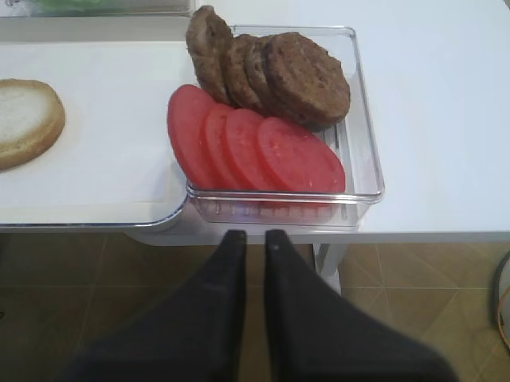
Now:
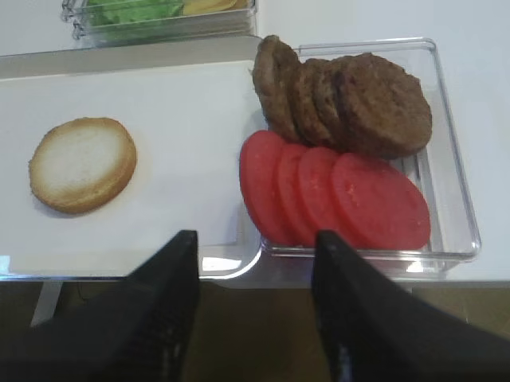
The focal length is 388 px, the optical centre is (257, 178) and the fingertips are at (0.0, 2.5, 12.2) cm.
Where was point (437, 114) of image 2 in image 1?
[354, 92]
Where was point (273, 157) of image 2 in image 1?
[203, 111]
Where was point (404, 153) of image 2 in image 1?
[324, 121]
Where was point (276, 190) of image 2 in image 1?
[203, 140]
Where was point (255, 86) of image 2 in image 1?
[188, 46]
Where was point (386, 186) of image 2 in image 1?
[307, 149]
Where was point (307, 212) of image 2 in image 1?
[232, 161]
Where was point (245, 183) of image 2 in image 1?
[174, 129]
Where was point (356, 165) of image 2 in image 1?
[281, 128]
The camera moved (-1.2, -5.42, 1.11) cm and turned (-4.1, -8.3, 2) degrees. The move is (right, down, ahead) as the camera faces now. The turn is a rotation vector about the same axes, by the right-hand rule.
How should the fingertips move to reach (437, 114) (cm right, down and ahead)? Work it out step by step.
Match in image 1: (354, 92)
Lens distortion: small
Corrected for the turn = (354, 92) rotated by (4.1, 8.3, -2) degrees = (415, 53)
Disparity in y = 53 − 114 = -61 px
Pixels from centre = 53 − 178 = -125 px
Depth = (focal length × move down − pixels from centre × move ahead) / disparity = (388 × (-5.42) − (-125) × 1.11) / (-61) = (-2102.96 − (-138.75)) / (-61) = -1964.21 / (-61) = 32.2 cm
Right of the camera ≈ 14.7 cm
Down from the camera ≈ -5.3 cm
Offset = (right, down, depth) − fingertips = (14.7, -5.3, 32.2) − (0.0, 2.5, 12.2) = (14.7, -7.8, 20.0) cm
Would the fingertips close on that exact spot? no
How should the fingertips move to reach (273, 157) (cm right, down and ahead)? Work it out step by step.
Match in image 1: (203, 111)
Lens distortion: small
Corrected for the turn = (203, 111) rotated by (4.1, 8.3, -2) degrees = (256, 84)
Disparity in y = 84 − 157 = -73 px
Pixels from centre = 84 − 178 = -94 px
Depth = (focal length × move down − pixels from centre × move ahead) / disparity = (388 × (-5.42) − (-94) × 1.11) / (-73) = (-2102.96 − (-104.34)) / (-73) = -1998.62 / (-73) = 27.4 cm
Right of the camera = (x − centre x) × depth / focal length = (273 − 257) × 27.4 / 388 = 1.1 cm
Down from the camera = (y − centre y) × depth / focal length = (157 − 178) × 27.4 / 388 = -1.5 cm
Offset = (right, down, depth) − fingertips = (1.1, -1.5, 27.4) − (0.0, 2.5, 12.2) = (1.1, -4.0, 15.2) cm
Would the fingertips close on that exact spot? no
